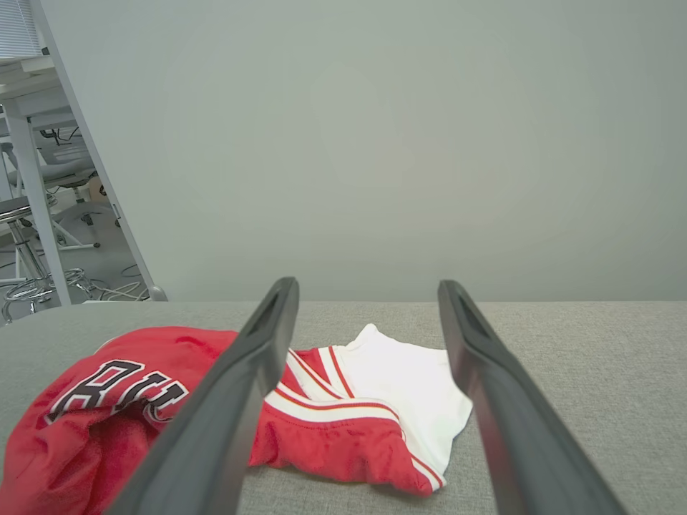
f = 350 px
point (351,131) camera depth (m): 0.566
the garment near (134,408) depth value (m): 0.237
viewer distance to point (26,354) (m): 0.442
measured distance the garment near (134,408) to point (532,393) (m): 0.257
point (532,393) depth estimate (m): 0.068
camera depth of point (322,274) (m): 0.712
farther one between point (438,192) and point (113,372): point (438,192)
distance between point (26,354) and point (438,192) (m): 0.615
